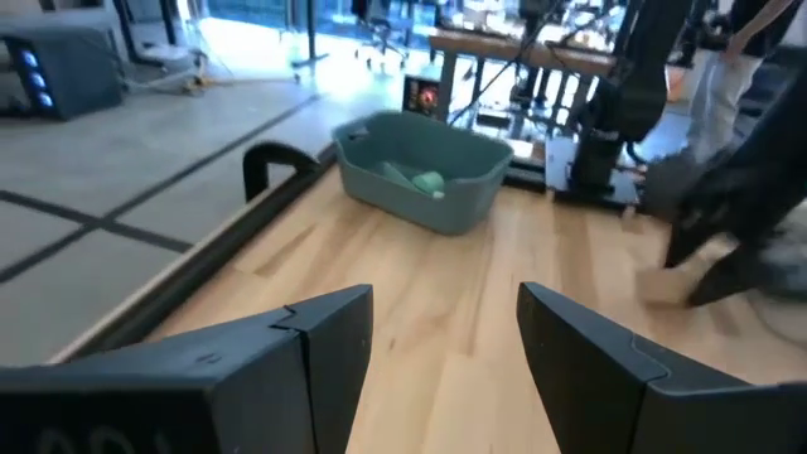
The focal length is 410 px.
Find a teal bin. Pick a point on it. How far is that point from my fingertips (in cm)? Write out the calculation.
Where the fingertips would meet: at (445, 302), depth ≈ 11.0 cm
Teal bin: at (421, 168), depth ≈ 59.3 cm
Ahead = object depth − fingertip depth = 59.3 − 11.0 = 48.3 cm
Right of the fingertips ≈ 1.0 cm
Down from the fingertips ≈ -11.0 cm
Distance = √(ahead² + right² + down²) = √(48.3² + 1.0² + (-11.0)²) = 49.5 cm
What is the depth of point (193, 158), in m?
2.344
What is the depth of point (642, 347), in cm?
6.8
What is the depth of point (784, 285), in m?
0.286
